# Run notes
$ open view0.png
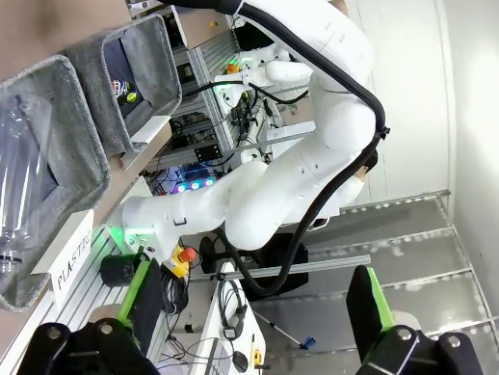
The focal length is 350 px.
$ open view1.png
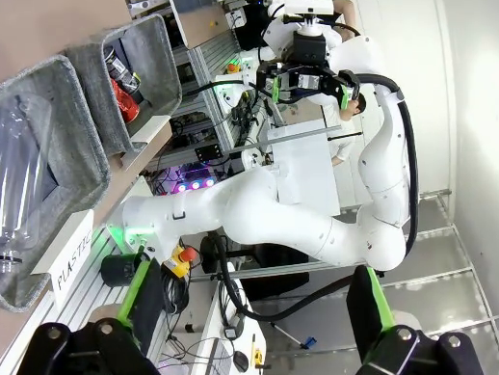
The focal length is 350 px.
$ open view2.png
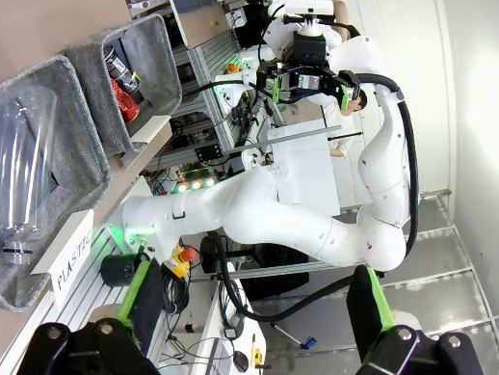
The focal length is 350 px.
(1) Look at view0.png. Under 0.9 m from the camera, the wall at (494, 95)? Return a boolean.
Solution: false
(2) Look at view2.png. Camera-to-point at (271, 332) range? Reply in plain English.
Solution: The z-distance from the camera to the point at (271, 332) is 2.82 m.
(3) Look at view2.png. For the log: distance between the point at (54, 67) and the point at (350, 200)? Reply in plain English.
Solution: The direct distance between the point at (54, 67) and the point at (350, 200) works out to 3.61 m.
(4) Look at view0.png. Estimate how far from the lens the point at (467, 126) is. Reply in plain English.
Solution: The distance between the lens and the point at (467, 126) is 2.61 m.
